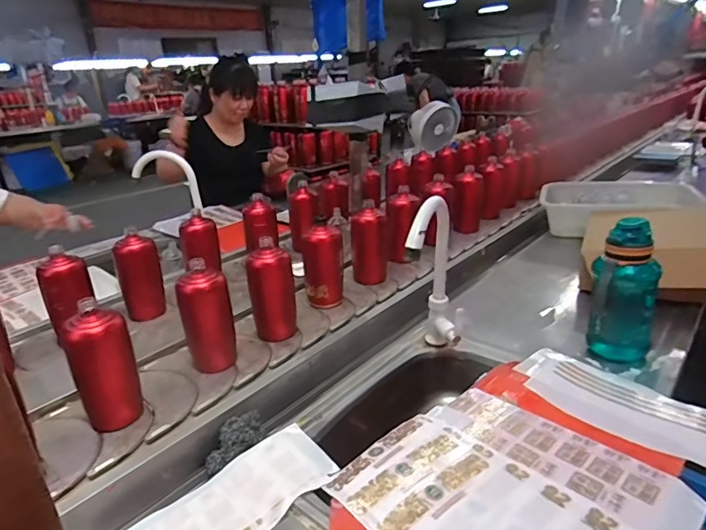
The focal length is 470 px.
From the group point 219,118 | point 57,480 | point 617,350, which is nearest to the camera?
point 57,480

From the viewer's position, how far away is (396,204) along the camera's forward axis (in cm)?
114.9

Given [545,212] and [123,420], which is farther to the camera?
[545,212]

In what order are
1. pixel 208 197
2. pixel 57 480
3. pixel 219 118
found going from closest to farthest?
pixel 57 480 → pixel 219 118 → pixel 208 197

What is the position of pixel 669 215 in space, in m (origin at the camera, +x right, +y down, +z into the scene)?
(0.762, -0.119, 1.186)

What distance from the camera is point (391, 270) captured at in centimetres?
110.7

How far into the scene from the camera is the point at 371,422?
139.3cm

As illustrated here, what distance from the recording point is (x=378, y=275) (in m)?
1.073

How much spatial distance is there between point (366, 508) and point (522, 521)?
17.0 centimetres

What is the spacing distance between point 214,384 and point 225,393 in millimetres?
33

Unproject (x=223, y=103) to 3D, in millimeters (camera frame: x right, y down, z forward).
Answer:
(-488, -603, 1736)

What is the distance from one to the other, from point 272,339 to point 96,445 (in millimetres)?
330

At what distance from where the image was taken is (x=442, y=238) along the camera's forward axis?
817 millimetres

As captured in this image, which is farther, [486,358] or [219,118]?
[219,118]

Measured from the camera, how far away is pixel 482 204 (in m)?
1.407

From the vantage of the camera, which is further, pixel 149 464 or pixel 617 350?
pixel 617 350

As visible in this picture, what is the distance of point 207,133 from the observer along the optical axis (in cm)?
183.0

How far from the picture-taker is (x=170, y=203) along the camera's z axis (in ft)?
7.401

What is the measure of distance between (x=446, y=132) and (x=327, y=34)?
1.103 meters

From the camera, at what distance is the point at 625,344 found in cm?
83.1

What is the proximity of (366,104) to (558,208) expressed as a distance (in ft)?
2.264

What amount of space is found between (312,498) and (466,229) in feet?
3.233

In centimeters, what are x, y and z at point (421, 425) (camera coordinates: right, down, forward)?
(9.7, 22.8, 68.0)
